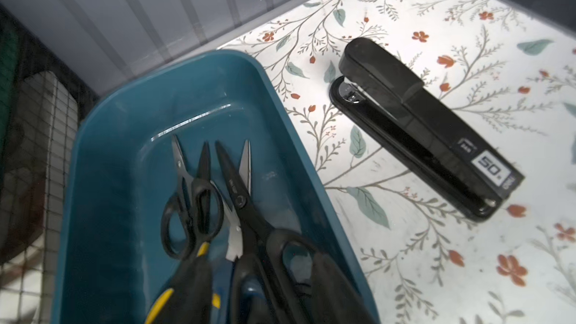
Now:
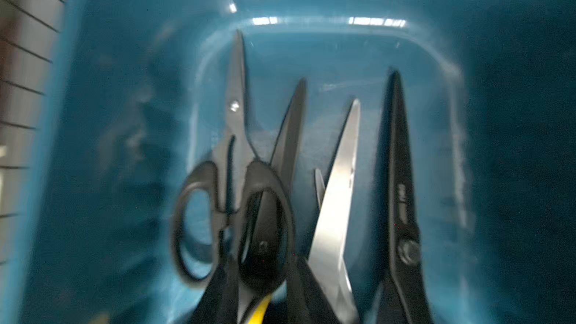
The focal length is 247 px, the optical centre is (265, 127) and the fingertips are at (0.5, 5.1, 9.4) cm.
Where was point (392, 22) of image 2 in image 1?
[224, 106]
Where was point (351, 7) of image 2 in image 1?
[203, 109]
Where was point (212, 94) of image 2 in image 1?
[147, 175]
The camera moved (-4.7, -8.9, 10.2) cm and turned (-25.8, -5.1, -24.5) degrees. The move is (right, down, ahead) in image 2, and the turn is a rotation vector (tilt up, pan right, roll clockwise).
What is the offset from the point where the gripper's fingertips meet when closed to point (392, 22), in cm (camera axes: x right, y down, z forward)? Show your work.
Match in image 1: (224, 106)
Lens distortion: small
Without the rotation = (224, 106) rotated by (25.8, 5.1, 24.5) degrees = (282, -29)
Parallax in x = 282 - 392 = -110 px
Pixels from centre = 282 - 265 = 17 px
Depth = (focal length · move right - pixels from centre · move ahead) / parallax = (247 · (-4.7) - 17 · 10.2) / (-110) = (-1160.9 - 173.4) / (-110) = -1334.3 / (-110) = 12.1 cm
Right of the camera ≈ 6.2 cm
Down from the camera ≈ -4.8 cm
From the fingertips = (right, down, depth) - fingertips = (6.2, -4.8, 12.1) - (0.5, 5.1, 9.4) = (5.7, -9.9, 2.7) cm
Between the fingers? no
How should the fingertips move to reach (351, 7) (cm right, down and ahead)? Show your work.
Match in image 1: (203, 109)
Lens distortion: small
Without the rotation = (203, 109) rotated by (25.8, 5.1, 24.5) degrees = (258, -35)
Parallax in x = 258 - 351 = -93 px
Pixels from centre = 258 - 265 = -7 px
Depth = (focal length · move right - pixels from centre · move ahead) / parallax = (247 · (-4.7) - (-7) · 10.2) / (-93) = (-1160.9 - (-71.4)) / (-93) = -1089.5 / (-93) = 11.7 cm
Right of the camera ≈ 4.1 cm
Down from the camera ≈ -5.3 cm
From the fingertips = (right, down, depth) - fingertips = (4.1, -5.3, 11.7) - (0.5, 5.1, 9.4) = (3.6, -10.4, 2.3) cm
Between the fingers? no
